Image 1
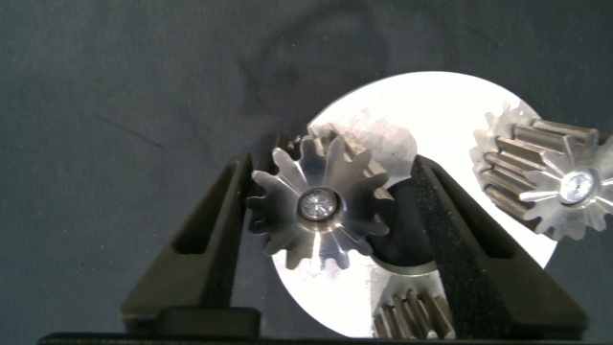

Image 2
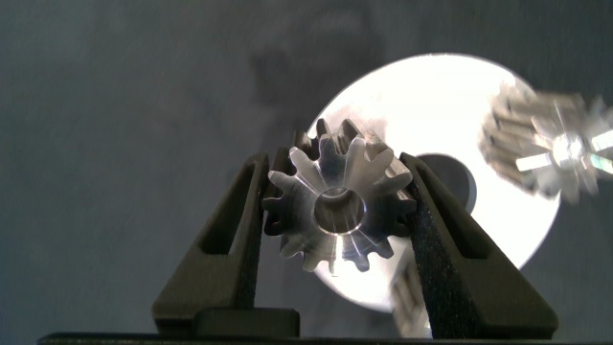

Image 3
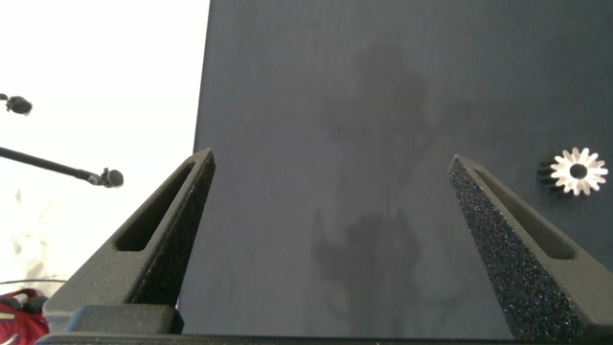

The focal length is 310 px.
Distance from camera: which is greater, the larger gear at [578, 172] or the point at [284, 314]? the point at [284, 314]
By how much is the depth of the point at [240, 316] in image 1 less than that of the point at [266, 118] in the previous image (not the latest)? 9 cm
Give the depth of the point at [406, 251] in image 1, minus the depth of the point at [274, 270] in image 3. -27 cm
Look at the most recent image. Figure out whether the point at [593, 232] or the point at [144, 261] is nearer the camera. the point at [144, 261]
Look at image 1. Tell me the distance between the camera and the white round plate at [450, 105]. approximately 13 cm
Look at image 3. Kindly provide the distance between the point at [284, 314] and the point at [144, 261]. approximately 37 cm
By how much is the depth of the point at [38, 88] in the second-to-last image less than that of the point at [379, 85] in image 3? 27 cm
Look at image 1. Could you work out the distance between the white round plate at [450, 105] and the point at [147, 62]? approximately 13 cm
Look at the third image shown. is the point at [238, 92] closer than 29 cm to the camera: no
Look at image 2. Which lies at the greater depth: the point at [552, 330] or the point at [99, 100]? the point at [99, 100]
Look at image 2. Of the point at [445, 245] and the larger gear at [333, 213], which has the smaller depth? the point at [445, 245]
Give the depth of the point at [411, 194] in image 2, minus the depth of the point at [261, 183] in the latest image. -33 cm
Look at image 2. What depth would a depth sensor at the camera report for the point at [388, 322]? approximately 19 cm
